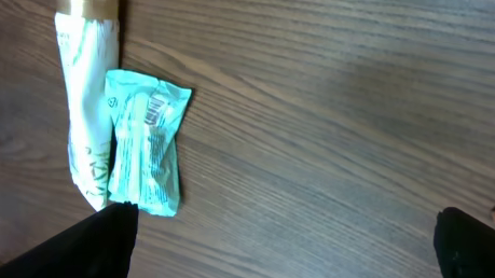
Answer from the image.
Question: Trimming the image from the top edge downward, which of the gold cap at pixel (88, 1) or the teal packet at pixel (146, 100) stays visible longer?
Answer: the teal packet

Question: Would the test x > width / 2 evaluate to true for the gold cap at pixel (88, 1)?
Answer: no

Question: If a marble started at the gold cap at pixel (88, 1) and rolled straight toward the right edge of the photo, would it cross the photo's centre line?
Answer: yes

